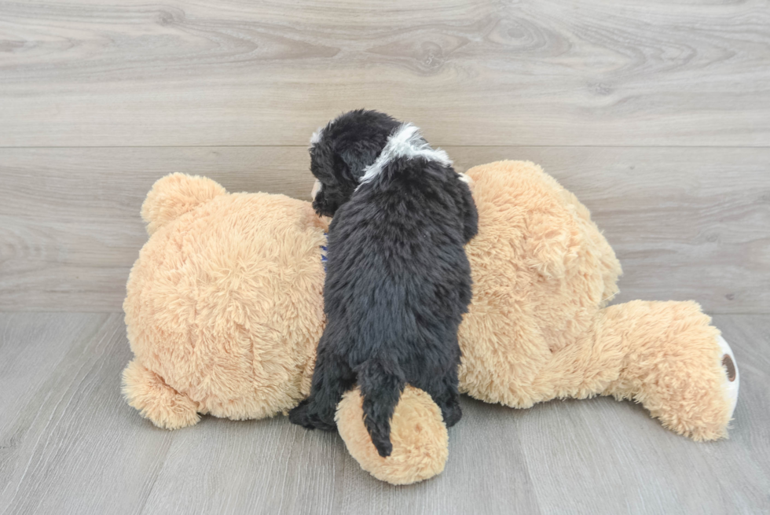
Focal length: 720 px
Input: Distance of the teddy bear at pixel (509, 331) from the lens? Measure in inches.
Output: Approximately 33.1 in.
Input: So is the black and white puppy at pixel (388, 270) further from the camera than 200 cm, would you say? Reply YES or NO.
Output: NO
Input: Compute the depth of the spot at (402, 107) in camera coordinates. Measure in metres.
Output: About 0.959 m from the camera.
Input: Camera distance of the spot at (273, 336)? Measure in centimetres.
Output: Around 81.5 cm.
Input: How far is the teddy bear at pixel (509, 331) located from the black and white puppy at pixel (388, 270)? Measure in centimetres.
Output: About 18.7 cm.
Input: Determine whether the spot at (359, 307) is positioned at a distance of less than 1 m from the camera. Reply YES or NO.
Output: YES
